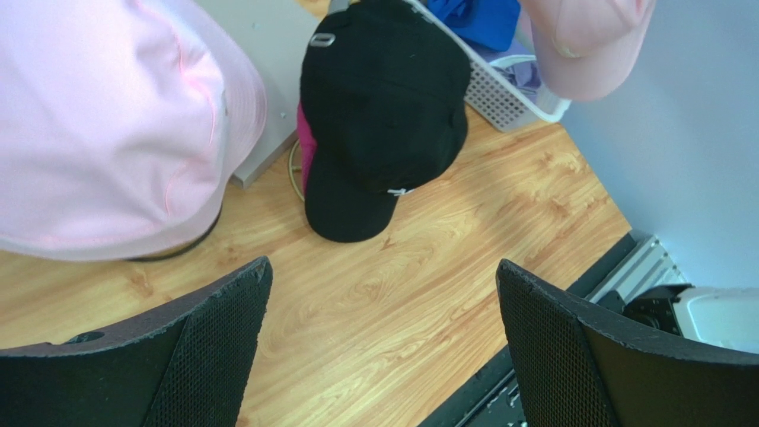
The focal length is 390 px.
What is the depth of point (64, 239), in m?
0.226
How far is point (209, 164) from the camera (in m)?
0.273
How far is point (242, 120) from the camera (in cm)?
36.2
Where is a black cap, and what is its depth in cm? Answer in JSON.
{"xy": [386, 75], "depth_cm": 30.7}
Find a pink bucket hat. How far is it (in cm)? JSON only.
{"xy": [133, 96], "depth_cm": 21.1}
